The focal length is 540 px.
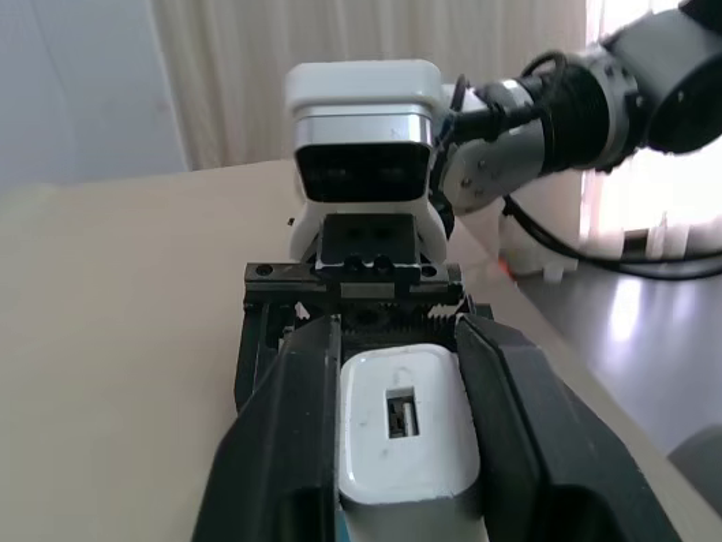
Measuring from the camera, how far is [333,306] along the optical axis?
0.622ft

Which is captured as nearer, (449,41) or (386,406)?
(386,406)

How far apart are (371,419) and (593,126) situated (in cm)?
25.6

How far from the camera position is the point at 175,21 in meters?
1.214

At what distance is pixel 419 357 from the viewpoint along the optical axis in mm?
92

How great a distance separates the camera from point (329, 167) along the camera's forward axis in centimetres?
16.6

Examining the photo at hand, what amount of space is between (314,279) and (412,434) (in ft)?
0.370

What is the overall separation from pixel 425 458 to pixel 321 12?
4.334 ft

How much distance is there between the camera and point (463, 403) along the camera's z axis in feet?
0.269

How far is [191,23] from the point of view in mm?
1221

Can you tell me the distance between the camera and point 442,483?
0.071 m

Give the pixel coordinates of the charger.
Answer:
[408,428]

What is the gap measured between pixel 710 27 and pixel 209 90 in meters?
1.191

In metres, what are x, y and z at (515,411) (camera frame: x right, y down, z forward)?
(0.019, 0.018, 0.068)

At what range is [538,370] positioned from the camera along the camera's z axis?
0.075 metres

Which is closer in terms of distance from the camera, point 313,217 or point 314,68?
point 314,68

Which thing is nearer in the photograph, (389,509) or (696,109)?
(389,509)

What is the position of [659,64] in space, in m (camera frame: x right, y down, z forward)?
(0.151, -0.104, 0.278)
